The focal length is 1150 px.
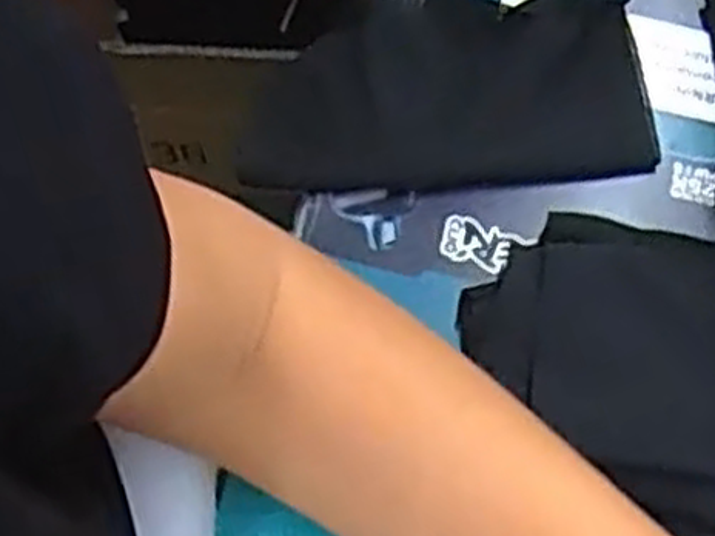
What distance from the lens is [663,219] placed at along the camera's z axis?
44.6 cm

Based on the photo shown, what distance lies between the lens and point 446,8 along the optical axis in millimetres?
471

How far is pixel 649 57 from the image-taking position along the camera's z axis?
0.46 metres

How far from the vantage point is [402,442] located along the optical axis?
1.118ft

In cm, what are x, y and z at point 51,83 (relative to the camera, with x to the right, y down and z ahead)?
(-7.0, -4.3, 27.5)

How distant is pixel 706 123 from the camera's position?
455mm

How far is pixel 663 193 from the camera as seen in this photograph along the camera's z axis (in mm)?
449

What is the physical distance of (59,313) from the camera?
0.26 meters

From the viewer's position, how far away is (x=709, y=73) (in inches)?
18.20

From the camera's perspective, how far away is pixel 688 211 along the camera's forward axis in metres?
0.45

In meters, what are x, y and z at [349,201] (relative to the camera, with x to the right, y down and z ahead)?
(-0.002, -0.027, 0.453)
